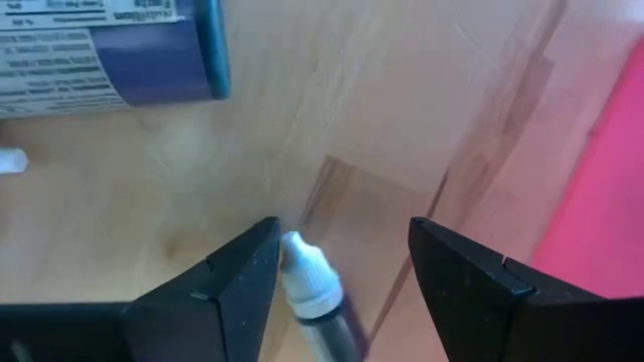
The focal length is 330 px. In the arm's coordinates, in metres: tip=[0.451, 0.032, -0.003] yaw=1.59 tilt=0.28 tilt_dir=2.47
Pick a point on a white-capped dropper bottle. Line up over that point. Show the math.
White-capped dropper bottle: at (312, 287)
Spot straight below the gripper: (349, 232)
Offset right in the picture ≈ -0.014 m
Offset up in the picture ≈ -0.016 m
Picture right, in the arm's axes = (cos(yaw), sin(yaw)) = (cos(1.59), sin(1.59)) = (-0.019, 1.000)
Picture up, in the arm's axes = (-sin(yaw), cos(yaw)) = (-1.000, -0.019)
Move = offset right × picture right + offset up × picture up = -0.014 × (-0.019, 1.000) + (-0.016) × (-1.000, -0.019) = (0.016, -0.014) m
Goal = tip + move = (0.451, 0.032) + (0.016, -0.014) = (0.467, 0.018) m
Length of the move = √(0.016² + (-0.014)²) = 0.021 m
Already lined up (within 0.02 m)? 0.021 ≥ 0.02, so no
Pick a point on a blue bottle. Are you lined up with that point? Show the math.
Blue bottle: at (110, 50)
Spot straight below the gripper: (349, 232)
Offset right in the picture ≈ -0.059 m
Offset up in the picture ≈ 0.049 m
Picture right, in the arm's axes = (cos(yaw), sin(yaw)) = (cos(1.59), sin(1.59)) = (-0.019, 1.000)
Picture up, in the arm's axes = (-sin(yaw), cos(yaw)) = (-1.000, -0.019)
Move = offset right × picture right + offset up × picture up = -0.059 × (-0.019, 1.000) + 0.049 × (-1.000, -0.019) = (-0.048, -0.060) m
Goal = tip + move = (0.451, 0.032) + (-0.048, -0.060) = (0.403, -0.028) m
Length of the move = √((-0.048)² + (-0.060)²) = 0.077 m
Lined up (within 0.02 m)? 0.077 ≥ 0.02, so no
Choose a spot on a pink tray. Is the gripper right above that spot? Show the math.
Pink tray: at (604, 191)
Spot straight below the gripper: (349, 232)
Offset right in the picture ≈ 0.110 m
Offset up in the picture ≈ 0.011 m
Picture right, in the arm's axes = (cos(yaw), sin(yaw)) = (cos(1.59), sin(1.59)) = (-0.019, 1.000)
Picture up, in the arm's axes = (-sin(yaw), cos(yaw)) = (-1.000, -0.019)
Move = offset right × picture right + offset up × picture up = 0.110 × (-0.019, 1.000) + 0.011 × (-1.000, -0.019) = (-0.013, 0.110) m
Goal = tip + move = (0.451, 0.032) + (-0.013, 0.110) = (0.438, 0.142) m
Length of the move = √((-0.013)² + 0.110²) = 0.111 m
Lined up (within 0.02 m)? 0.111 ≥ 0.02, so no
